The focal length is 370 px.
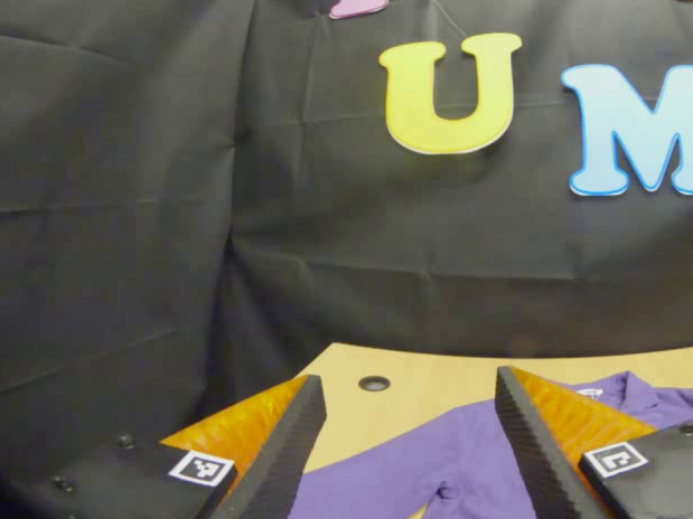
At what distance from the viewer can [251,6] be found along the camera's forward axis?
107.4cm

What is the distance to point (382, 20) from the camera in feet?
2.71

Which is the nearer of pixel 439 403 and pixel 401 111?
pixel 439 403

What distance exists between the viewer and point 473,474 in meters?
0.35

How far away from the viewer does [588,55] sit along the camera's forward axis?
1.821ft

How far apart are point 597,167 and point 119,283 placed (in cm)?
117.5

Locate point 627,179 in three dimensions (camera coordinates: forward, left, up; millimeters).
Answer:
(553, -575, 172)

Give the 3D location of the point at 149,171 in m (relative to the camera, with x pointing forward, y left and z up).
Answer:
(0.868, 0.562, 0.253)

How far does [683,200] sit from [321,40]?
1.12m

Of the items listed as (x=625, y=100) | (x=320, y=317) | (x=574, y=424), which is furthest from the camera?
(x=320, y=317)

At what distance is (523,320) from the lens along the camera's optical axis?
710 mm

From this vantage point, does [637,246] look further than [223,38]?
No

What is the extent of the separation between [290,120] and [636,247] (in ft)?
3.26

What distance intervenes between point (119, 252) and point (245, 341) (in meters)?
0.53

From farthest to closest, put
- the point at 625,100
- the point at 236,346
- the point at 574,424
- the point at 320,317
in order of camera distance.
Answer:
the point at 236,346
the point at 320,317
the point at 625,100
the point at 574,424

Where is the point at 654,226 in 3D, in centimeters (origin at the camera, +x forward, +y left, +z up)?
(53.7, -63.1, 5.5)

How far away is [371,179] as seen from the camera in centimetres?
86.3

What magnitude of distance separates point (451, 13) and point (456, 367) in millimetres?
1013

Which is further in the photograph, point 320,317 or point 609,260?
point 320,317

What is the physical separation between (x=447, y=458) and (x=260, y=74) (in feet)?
4.20

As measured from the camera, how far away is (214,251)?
3.650 feet

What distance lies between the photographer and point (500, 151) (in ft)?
2.28

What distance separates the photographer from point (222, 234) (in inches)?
44.72
